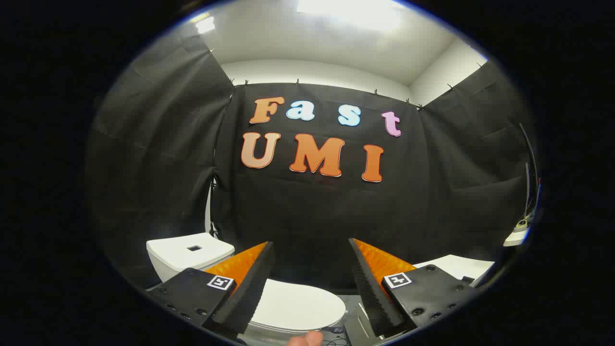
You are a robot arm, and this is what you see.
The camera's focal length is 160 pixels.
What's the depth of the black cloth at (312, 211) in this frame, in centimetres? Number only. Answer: 119.4
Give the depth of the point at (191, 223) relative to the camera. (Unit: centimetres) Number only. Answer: 102.4
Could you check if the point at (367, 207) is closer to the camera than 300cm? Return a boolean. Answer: true
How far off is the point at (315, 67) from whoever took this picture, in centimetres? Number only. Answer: 177.3
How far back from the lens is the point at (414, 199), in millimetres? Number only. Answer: 1134
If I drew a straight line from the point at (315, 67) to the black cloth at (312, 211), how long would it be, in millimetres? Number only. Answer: 2261
